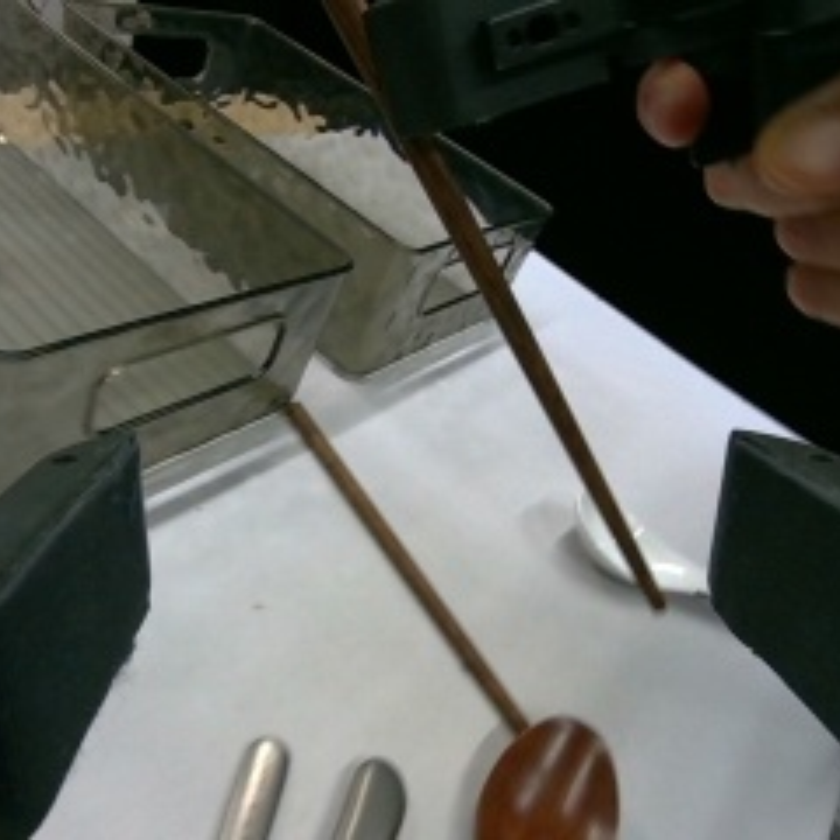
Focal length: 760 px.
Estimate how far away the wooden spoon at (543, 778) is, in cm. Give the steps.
True span ≈ 4.0 cm
Opposite edges: (488, 778), (614, 778)
Span in the image = 614 - 488 = 126 px
Depth = focal length × true span / span in the image = 760 × 4.0 / 126 = 24.1 cm
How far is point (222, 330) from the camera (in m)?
0.257
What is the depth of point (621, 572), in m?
0.336
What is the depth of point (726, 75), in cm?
15.5
